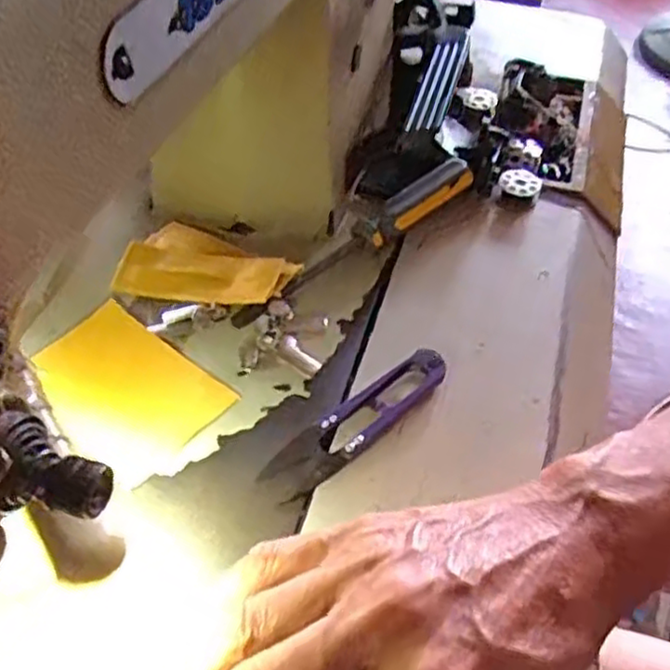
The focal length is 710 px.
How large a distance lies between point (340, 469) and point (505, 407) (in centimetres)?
8.7

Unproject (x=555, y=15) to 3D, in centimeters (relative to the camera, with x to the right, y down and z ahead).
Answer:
(18.6, -27.0, 59.9)

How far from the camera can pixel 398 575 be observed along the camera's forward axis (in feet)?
0.69

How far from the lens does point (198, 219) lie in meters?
0.41

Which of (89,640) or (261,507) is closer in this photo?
(89,640)

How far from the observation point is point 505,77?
0.52 meters

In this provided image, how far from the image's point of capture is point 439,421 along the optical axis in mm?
326

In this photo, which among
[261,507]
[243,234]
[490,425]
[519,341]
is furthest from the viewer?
[243,234]

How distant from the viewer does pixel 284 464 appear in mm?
307

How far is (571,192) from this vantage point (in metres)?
0.44

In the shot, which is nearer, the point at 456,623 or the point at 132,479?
the point at 456,623

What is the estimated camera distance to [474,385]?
0.34m

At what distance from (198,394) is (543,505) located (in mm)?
161

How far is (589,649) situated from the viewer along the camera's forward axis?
21.8 centimetres

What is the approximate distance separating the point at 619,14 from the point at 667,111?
0.36 m

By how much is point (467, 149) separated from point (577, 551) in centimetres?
27.7

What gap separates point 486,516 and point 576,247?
0.22 m

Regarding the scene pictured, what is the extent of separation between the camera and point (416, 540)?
0.749 feet

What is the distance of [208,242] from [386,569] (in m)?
0.23

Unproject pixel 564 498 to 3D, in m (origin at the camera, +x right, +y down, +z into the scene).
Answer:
(0.079, 0.057, 0.246)

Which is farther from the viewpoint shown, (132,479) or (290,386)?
(290,386)

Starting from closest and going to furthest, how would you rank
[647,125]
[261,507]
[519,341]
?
[261,507] → [519,341] → [647,125]

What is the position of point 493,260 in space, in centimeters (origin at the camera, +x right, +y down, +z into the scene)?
(8.9, -4.2, 39.9)
